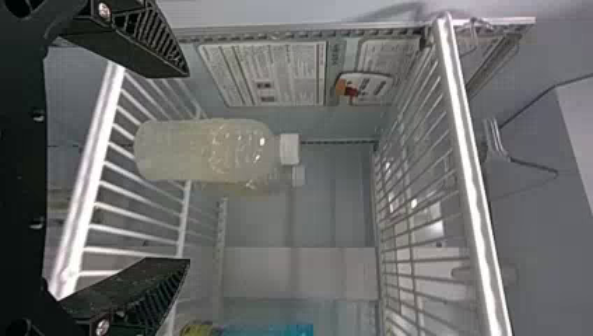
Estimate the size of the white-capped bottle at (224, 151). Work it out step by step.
Actual span ≈ 15.4 cm
Edges: (134, 151), (298, 151)
Span in the image = 298 − 134 = 164 px
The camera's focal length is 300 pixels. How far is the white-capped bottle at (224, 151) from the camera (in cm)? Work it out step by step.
Distance from the camera = focal length × actual span ÷ span in the image = 300 × 15.4 ÷ 164 = 28.2 cm
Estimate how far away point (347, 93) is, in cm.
39.5
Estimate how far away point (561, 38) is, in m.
0.309
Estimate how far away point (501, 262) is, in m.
0.485
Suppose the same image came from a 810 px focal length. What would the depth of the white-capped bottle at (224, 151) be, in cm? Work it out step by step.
Distance from the camera = focal length × actual span ÷ span in the image = 810 × 15.4 ÷ 164 = 76.1 cm
